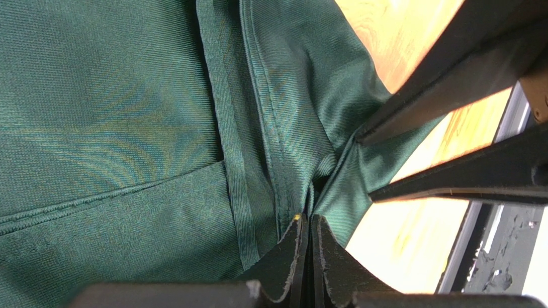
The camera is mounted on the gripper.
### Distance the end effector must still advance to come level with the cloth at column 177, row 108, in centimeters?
2.2 cm.

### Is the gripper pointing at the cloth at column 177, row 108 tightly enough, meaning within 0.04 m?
No.

